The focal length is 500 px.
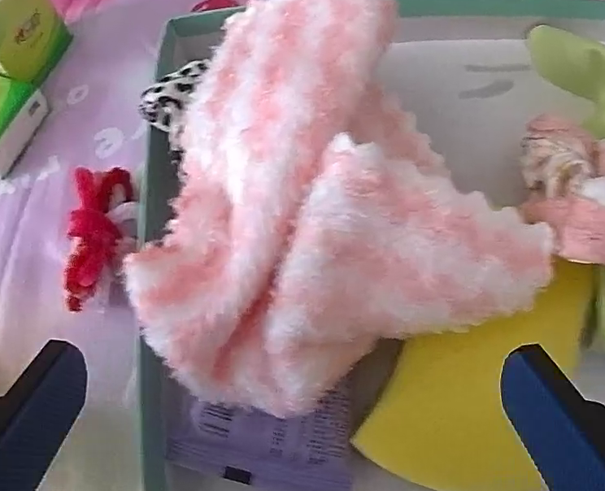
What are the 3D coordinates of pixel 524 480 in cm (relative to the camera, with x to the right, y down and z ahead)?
(7.2, 7.8, 13.8)

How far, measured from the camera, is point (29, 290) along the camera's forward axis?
195 mm

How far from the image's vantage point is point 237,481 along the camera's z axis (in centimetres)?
16.9

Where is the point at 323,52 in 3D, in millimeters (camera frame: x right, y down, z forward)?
(7, -59, 145)

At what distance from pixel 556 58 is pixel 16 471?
0.260m

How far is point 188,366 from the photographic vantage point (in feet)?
0.462

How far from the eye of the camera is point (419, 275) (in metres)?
0.135

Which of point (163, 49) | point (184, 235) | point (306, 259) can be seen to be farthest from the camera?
point (163, 49)

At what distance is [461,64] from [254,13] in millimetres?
113

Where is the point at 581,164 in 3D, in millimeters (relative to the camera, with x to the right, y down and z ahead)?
(93, -25, 146)

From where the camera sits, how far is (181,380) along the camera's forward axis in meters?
0.144

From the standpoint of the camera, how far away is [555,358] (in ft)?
0.487

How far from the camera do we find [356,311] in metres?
0.136

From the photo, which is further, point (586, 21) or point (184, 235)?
point (586, 21)

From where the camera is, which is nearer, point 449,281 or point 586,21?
point 449,281

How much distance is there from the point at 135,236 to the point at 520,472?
164mm

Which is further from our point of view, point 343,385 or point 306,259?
point 343,385

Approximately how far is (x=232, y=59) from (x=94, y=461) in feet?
0.519

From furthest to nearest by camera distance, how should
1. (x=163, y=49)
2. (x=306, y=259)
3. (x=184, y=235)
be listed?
(x=163, y=49) → (x=184, y=235) → (x=306, y=259)

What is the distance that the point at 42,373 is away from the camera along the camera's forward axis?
0.089 metres

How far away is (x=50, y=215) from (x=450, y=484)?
196 mm

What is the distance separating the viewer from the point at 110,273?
18.1 cm

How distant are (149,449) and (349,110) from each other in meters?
0.125
